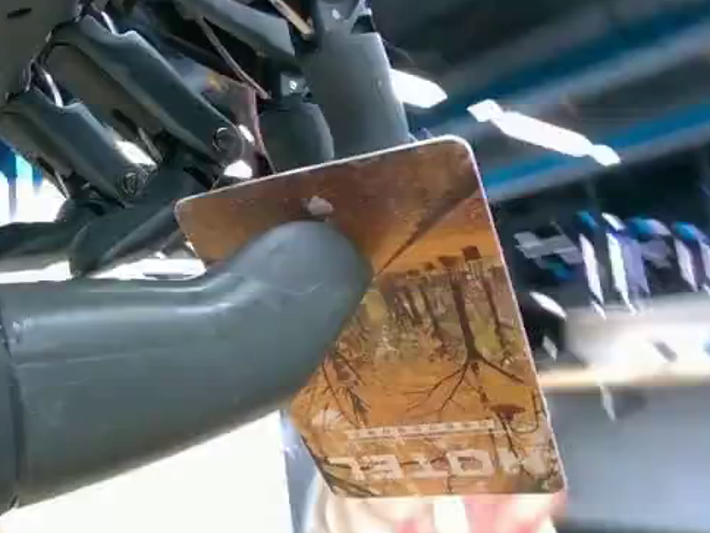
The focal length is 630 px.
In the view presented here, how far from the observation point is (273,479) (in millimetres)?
488

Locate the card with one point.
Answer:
(393, 319)

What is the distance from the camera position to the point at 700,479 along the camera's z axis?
7.313ft

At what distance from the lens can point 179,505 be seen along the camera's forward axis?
0.43m

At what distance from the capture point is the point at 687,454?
7.337ft
